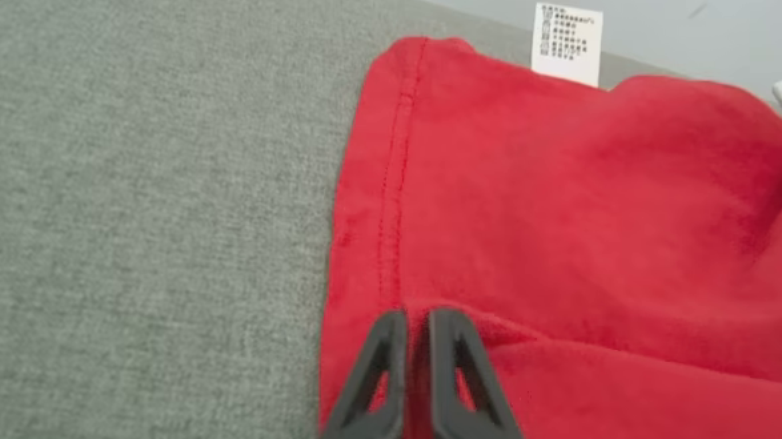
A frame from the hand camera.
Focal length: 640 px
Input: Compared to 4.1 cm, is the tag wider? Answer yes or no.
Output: No.
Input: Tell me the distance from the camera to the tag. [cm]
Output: Approx. 22.1 cm.
